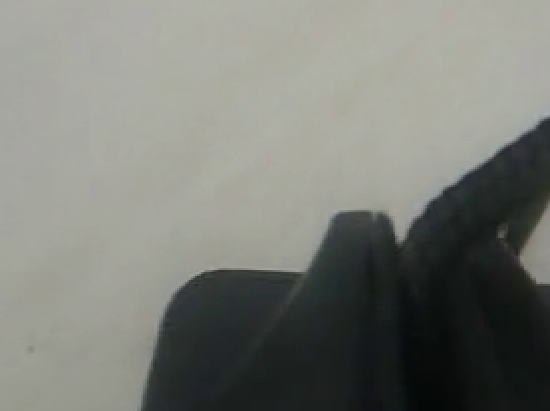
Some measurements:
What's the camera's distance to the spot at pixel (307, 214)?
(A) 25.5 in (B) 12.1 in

B

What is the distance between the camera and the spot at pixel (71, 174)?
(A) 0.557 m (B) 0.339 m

B

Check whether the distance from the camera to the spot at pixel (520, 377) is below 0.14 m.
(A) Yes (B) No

A

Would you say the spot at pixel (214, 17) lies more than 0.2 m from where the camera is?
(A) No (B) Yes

B

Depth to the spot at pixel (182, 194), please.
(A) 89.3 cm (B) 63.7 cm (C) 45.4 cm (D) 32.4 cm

D

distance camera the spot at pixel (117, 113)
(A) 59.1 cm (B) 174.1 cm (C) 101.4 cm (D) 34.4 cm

D

